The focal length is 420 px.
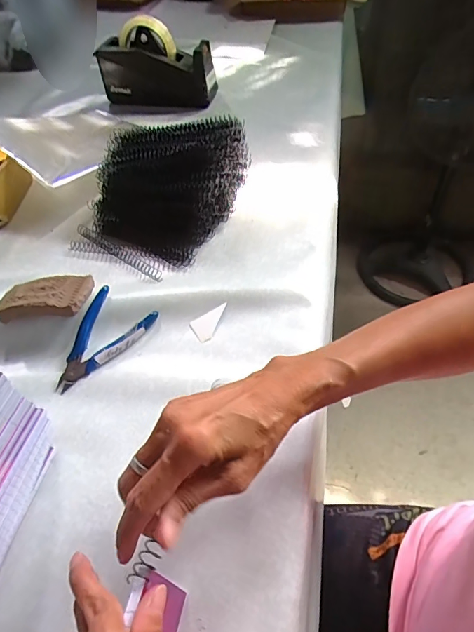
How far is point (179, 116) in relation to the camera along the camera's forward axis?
32.31 inches

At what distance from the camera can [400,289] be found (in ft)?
5.32

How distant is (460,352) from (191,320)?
0.836 ft

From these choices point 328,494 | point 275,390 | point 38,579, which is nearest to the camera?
point 275,390

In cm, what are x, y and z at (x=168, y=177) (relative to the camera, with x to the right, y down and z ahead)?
(-8.3, -16.8, 50.9)

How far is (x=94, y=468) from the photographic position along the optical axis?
1.159 feet

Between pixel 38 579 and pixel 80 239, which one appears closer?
pixel 38 579

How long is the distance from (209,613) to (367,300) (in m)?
1.46

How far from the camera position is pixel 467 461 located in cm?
118.9

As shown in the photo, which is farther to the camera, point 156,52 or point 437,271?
point 437,271

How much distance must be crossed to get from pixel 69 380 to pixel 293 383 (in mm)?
243

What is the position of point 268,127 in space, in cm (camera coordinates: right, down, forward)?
(5.6, -32.9, 73.6)

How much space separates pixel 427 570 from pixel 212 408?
0.923ft

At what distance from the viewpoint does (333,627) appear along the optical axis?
387 millimetres

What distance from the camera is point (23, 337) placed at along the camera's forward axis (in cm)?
45.5

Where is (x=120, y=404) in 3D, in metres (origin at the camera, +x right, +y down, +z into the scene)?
(-0.109, 0.082, 0.392)

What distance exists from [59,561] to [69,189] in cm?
49.1

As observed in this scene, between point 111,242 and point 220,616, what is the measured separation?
1.404 feet

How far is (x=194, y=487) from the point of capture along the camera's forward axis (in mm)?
242

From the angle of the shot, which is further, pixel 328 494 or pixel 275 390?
pixel 328 494

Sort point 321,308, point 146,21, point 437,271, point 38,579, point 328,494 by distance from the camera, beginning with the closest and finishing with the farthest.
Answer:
point 38,579 → point 321,308 → point 146,21 → point 328,494 → point 437,271

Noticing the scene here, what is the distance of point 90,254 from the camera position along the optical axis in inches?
21.30

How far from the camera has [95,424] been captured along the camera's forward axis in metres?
0.38
